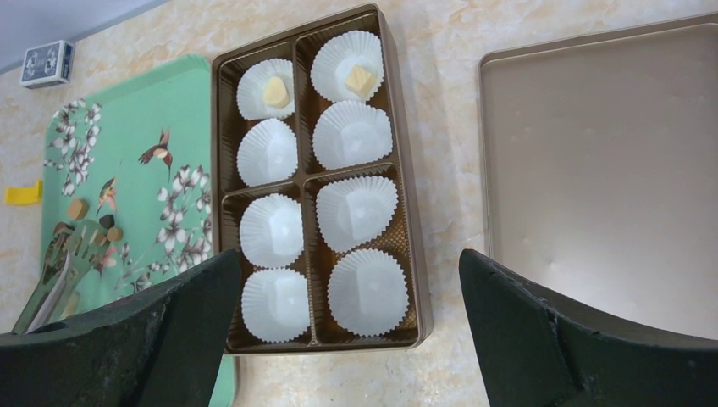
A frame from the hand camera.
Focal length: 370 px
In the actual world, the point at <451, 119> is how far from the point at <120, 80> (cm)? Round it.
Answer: Around 49 cm, point to point.
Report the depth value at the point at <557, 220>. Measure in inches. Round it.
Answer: Depth: 13 in.
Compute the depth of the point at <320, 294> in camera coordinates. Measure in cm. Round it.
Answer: About 35 cm.
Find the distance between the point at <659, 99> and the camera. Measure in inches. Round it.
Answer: Close to 12 in.
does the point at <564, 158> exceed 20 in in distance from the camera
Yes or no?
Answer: no
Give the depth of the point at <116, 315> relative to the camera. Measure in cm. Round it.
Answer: I'd estimate 8 cm.
